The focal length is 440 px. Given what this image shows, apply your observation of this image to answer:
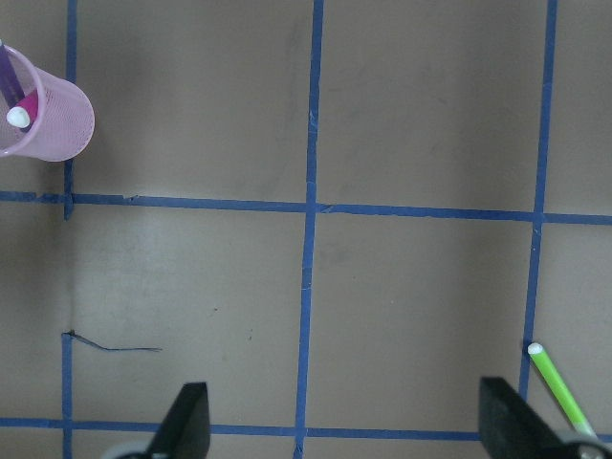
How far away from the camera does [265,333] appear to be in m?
0.468

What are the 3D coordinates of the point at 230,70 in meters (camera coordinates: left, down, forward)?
(0.077, -0.160, 0.447)

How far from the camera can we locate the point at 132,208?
0.455 meters

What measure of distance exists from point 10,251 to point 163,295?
0.162 meters

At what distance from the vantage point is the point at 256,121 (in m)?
0.451

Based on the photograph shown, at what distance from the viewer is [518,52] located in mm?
452

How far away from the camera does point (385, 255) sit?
464mm

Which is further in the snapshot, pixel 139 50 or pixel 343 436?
pixel 343 436

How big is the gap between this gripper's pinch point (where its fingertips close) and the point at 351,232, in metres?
0.308

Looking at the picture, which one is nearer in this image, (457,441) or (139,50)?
(139,50)

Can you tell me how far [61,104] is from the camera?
0.375m

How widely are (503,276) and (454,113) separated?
178mm

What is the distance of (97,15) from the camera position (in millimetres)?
440

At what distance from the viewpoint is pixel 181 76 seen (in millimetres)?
446

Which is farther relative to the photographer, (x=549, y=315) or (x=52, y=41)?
(x=549, y=315)

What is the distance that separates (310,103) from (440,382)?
0.323 metres

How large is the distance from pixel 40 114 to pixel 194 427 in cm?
31.8

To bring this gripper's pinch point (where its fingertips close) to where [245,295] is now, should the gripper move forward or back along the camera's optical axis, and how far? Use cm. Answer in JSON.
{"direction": "forward", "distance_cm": 30.4}

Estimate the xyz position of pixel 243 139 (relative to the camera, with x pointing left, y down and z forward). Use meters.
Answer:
(0.066, -0.092, 0.452)

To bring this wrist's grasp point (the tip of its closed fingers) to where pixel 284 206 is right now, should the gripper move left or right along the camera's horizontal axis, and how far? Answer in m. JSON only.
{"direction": "left", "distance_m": 0.036}

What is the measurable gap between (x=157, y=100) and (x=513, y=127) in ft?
1.192

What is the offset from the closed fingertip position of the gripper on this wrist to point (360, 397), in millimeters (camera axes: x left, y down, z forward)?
(-45, 122, 315)

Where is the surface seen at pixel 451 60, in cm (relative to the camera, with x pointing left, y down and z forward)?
(-14.6, -17.1, 45.1)

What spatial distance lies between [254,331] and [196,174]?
0.174m

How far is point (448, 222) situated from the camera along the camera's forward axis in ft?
1.520
